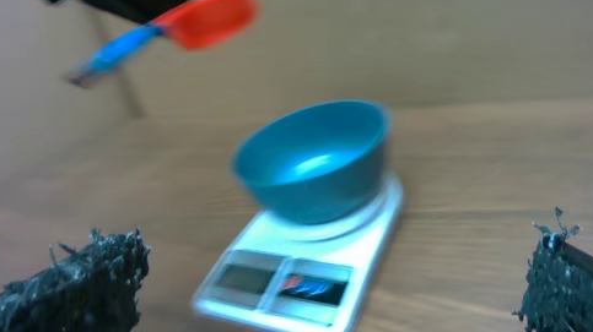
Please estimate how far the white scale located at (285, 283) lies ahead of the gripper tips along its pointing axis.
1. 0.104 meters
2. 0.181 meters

2. 0.181 meters

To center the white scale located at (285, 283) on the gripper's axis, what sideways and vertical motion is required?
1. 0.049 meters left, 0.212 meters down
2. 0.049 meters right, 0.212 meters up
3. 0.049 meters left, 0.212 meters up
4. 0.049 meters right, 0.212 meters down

1. 0.049 meters left, 0.212 meters down

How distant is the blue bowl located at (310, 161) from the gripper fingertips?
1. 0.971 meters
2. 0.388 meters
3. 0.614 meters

2. 0.388 meters

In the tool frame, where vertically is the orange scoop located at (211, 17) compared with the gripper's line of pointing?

0.020 meters up.

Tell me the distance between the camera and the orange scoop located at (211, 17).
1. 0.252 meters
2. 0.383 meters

1. 0.252 meters

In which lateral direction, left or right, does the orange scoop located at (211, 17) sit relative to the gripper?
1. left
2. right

1. left

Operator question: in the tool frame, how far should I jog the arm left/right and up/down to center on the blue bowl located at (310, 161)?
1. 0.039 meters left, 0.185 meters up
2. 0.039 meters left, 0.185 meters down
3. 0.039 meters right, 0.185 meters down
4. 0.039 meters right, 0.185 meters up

2. 0.039 meters left, 0.185 meters down

